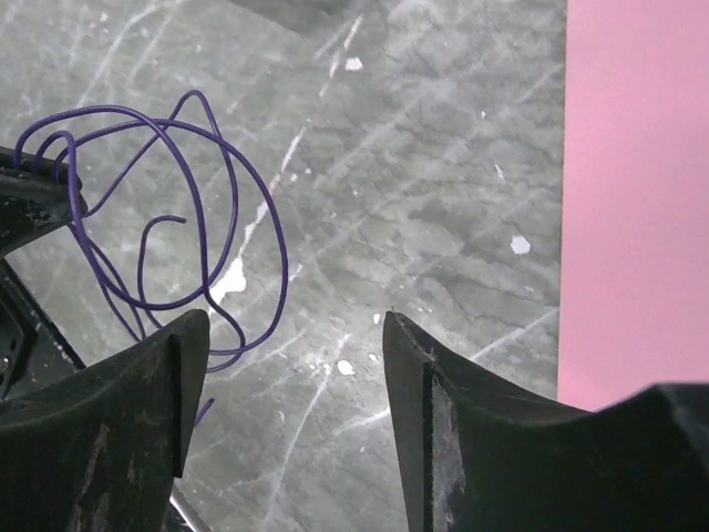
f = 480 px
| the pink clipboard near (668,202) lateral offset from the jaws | Right by 0.125 meters. |
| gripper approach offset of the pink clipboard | 0.037 meters. |
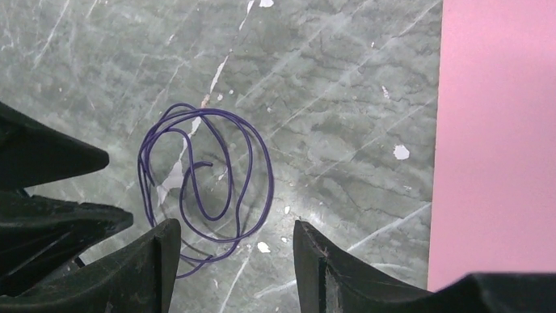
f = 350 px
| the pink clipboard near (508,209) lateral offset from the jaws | Right by 0.115 meters. |
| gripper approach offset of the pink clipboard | 0.005 meters. |
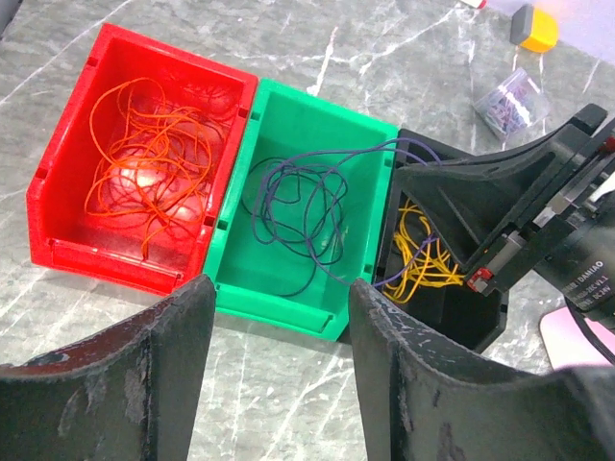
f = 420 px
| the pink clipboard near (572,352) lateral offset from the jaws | Right by 0.293 meters. |
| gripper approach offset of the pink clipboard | 0.097 meters. |
